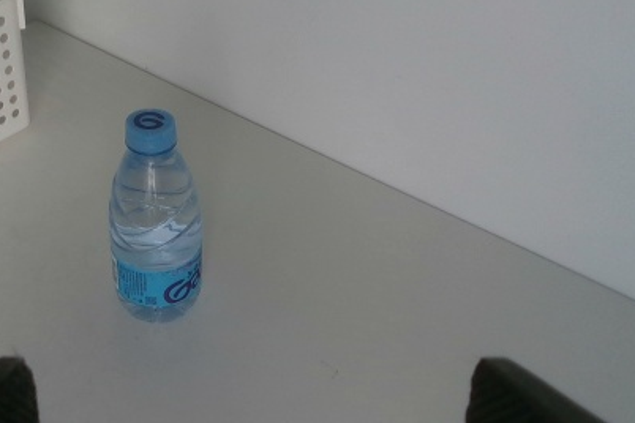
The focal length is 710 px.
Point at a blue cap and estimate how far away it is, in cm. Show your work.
Location: (149, 122)
Edges: (127, 131), (174, 131)
Apparent size = 174 - 127 = 47 px
Physical size ≈ 3.0 cm
Distance = focal length × physical size / apparent size = 710 × 3.0 / 47 = 45.3 cm
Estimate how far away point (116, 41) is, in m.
0.80
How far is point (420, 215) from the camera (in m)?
0.63
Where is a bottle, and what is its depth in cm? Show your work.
Location: (157, 231)
Edges: (109, 215), (199, 215)
Apparent size = 199 - 109 = 90 px
Physical size ≈ 6.1 cm
Distance = focal length × physical size / apparent size = 710 × 6.1 / 90 = 48.1 cm
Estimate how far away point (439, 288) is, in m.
0.57
